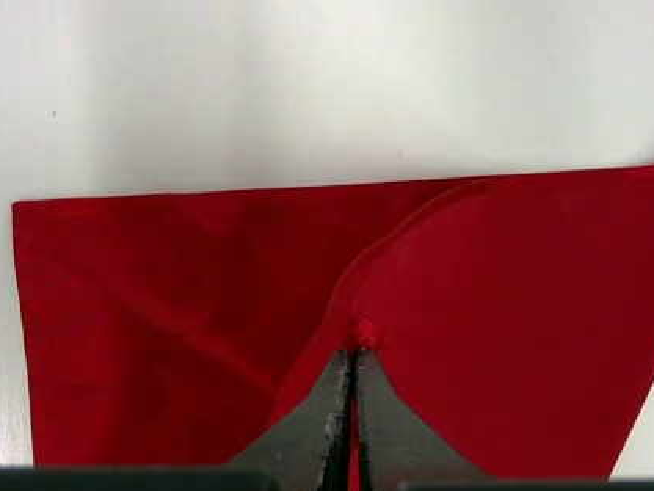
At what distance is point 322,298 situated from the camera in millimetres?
293

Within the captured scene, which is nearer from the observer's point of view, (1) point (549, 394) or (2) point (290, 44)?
(2) point (290, 44)

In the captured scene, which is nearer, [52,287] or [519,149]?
[52,287]

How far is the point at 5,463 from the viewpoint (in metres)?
0.24

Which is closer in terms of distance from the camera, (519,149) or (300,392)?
(300,392)

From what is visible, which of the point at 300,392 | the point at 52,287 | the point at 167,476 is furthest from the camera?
the point at 300,392

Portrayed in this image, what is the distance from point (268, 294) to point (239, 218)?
3.7cm

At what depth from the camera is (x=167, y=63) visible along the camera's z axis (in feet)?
0.91

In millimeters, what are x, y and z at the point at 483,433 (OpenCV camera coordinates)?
(84, 100, 319)

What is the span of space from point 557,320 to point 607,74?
166 millimetres

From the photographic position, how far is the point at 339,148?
1.007ft

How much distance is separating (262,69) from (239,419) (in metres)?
0.16

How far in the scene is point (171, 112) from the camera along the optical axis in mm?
276

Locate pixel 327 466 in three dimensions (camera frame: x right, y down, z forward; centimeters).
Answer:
(0.0, 2.8, 7.8)

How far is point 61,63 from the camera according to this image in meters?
0.26

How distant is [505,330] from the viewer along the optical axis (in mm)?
329

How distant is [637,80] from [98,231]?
0.35m

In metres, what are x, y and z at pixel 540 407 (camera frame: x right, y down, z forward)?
(0.119, 0.090, 0.334)

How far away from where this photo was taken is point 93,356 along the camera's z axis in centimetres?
25.1

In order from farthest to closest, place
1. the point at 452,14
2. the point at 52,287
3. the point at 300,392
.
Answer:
the point at 452,14
the point at 300,392
the point at 52,287

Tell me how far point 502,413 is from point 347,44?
8.26 inches

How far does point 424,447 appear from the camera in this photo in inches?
3.31

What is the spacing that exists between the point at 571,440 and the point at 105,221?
0.899 ft
